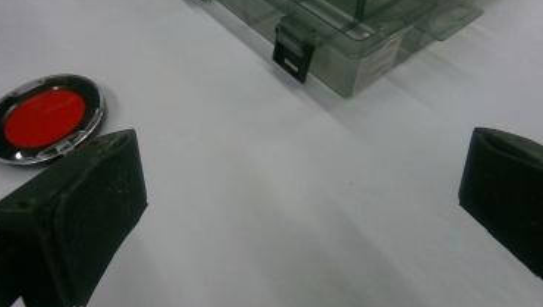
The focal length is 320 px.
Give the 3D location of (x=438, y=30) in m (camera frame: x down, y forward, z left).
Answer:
(-0.079, 0.197, -0.106)

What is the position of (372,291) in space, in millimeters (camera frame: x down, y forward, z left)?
(53, 123, -39)

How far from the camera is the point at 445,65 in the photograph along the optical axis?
198 millimetres

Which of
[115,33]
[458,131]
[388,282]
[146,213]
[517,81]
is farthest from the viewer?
[115,33]

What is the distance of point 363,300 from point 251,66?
14.4 centimetres

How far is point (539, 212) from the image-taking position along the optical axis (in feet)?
0.21

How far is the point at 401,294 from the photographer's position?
0.12 metres

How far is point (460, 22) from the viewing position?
0.702 feet

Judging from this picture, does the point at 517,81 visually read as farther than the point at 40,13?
No

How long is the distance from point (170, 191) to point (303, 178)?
6.3 cm

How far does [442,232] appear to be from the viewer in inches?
5.32

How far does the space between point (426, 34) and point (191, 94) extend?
14.7 centimetres

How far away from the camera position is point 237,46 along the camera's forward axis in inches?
8.40

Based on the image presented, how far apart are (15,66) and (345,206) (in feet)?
0.74

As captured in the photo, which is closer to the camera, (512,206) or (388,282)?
(512,206)

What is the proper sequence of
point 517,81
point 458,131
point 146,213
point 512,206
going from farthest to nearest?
point 517,81 > point 458,131 > point 146,213 > point 512,206

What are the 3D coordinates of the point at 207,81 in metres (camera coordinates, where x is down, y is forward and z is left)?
(-0.044, 0.195, 0.039)

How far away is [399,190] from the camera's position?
14.8 centimetres

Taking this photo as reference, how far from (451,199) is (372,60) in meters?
0.08

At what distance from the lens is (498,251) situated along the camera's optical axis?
0.423ft

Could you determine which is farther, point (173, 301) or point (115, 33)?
point (115, 33)

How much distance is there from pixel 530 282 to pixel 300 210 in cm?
9.3

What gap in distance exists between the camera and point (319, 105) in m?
0.18
